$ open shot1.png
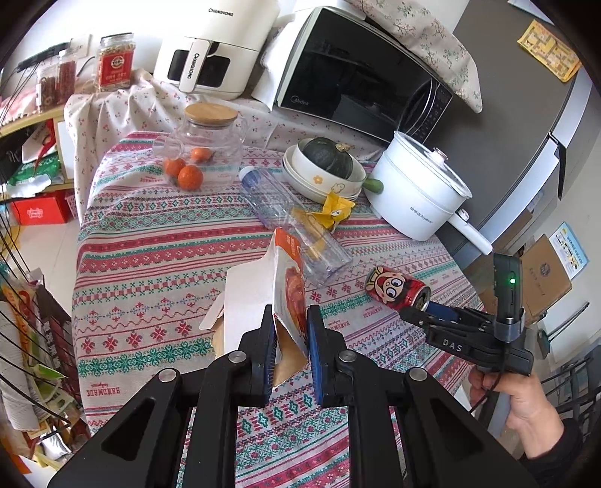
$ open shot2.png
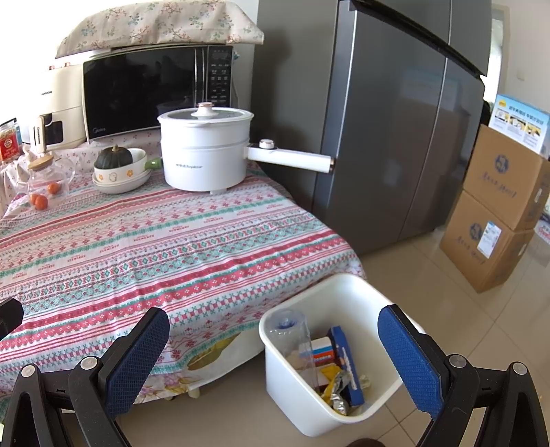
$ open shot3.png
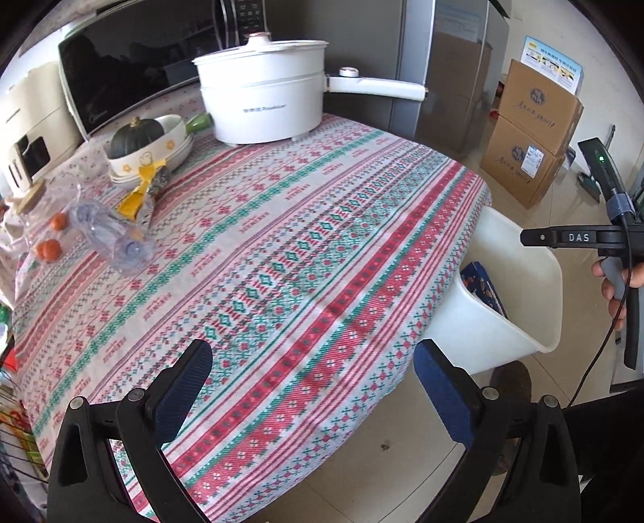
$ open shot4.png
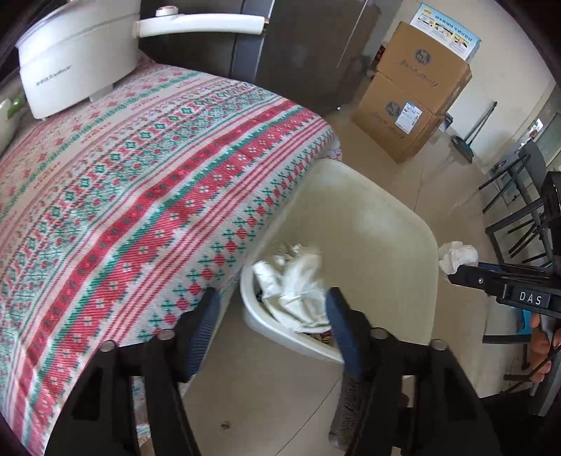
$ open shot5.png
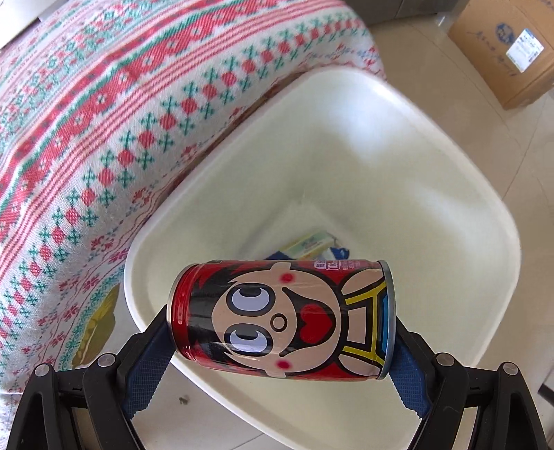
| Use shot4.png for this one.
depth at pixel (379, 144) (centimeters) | 89 |
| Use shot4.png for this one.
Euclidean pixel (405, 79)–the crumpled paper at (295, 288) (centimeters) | 97 |
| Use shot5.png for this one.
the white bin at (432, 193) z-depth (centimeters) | 18 |
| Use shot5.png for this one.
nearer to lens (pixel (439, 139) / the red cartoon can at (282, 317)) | red cartoon can at (282, 317) |
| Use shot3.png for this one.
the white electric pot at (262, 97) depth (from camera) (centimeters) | 29 |
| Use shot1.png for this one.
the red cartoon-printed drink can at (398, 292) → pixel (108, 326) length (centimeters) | 33 |
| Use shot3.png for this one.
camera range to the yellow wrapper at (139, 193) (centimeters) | 26 |
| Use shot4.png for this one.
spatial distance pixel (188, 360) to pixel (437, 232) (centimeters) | 96 |
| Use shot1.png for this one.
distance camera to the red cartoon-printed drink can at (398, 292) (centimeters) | 26 |
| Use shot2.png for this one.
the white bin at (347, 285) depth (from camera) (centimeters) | 46 |
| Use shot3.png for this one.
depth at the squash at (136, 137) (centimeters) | 26 |
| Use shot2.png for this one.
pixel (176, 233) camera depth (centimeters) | 44 |
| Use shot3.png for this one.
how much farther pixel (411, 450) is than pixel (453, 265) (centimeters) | 13 |
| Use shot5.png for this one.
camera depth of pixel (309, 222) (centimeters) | 35 |
